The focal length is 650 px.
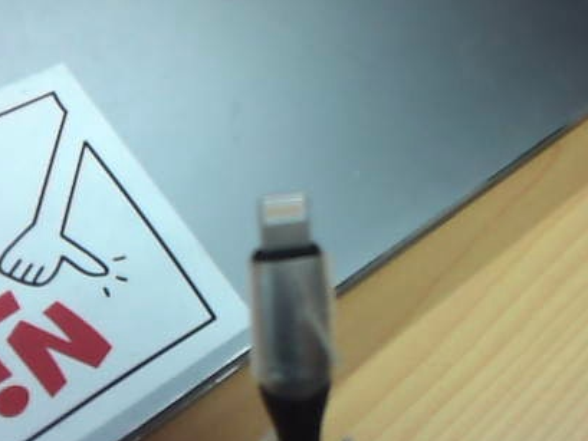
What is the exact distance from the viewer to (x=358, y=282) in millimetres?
180

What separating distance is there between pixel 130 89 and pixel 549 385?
0.14 meters

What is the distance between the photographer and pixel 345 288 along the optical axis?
0.563 ft

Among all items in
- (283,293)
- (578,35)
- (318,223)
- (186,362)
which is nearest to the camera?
(283,293)

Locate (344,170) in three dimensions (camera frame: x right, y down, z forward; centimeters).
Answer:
(1.4, -1.4, 18.3)

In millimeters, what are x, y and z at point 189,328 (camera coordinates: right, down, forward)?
(-24, 25, 157)

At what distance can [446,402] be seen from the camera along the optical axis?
0.17 m

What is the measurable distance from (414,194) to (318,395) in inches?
4.11

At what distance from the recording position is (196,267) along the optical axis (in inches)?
6.45

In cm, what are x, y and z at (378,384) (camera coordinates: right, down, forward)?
(2.3, 4.4, 17.5)

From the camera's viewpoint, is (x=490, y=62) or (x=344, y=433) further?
(x=490, y=62)

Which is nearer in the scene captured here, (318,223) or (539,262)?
(318,223)

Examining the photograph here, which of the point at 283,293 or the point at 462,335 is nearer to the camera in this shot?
the point at 283,293

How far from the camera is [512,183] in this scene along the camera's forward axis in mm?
212

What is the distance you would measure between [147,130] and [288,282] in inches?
4.20

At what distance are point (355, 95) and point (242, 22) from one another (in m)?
0.04

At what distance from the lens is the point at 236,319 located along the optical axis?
0.16m

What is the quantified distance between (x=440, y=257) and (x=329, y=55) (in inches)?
2.82

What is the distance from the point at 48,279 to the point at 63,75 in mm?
60

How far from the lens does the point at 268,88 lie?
0.19 metres

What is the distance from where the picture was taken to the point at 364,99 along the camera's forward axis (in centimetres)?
19.6

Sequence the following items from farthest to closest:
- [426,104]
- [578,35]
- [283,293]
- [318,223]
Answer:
1. [578,35]
2. [426,104]
3. [318,223]
4. [283,293]

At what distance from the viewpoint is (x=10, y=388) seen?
146mm
